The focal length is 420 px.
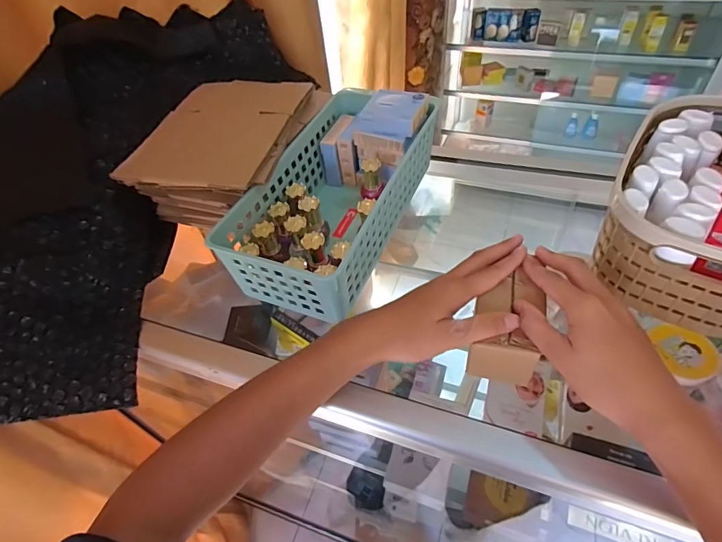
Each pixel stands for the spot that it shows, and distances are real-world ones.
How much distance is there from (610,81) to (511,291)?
1618 mm

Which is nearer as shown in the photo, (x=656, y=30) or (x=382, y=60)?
(x=382, y=60)

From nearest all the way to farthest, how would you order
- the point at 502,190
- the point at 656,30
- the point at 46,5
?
1. the point at 46,5
2. the point at 656,30
3. the point at 502,190

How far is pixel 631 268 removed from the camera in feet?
1.153

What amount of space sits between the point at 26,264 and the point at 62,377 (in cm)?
12.0

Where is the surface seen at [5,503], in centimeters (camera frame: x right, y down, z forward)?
(-46.7, 30.5, 55.0)

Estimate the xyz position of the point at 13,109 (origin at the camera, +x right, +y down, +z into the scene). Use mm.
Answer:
(-413, -191, 497)

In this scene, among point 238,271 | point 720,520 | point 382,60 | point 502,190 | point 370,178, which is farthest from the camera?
point 502,190

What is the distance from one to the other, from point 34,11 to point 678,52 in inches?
68.99

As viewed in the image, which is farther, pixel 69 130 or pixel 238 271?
pixel 69 130

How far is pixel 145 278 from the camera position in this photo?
1.503 feet

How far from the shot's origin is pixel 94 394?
0.394m

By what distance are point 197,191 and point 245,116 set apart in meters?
0.165

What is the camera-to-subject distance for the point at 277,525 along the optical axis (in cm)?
121.9

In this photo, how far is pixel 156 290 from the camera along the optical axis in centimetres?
74.2

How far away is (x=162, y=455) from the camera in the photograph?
305mm

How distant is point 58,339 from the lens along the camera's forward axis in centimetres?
40.5

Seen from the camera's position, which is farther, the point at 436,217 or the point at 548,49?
the point at 436,217

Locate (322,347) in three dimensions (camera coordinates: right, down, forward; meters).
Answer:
(-0.030, 0.059, 0.323)

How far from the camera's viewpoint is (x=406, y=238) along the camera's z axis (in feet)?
6.380

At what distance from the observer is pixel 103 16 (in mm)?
577

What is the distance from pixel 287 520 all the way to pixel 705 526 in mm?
1212

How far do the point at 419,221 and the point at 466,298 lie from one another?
1630 millimetres
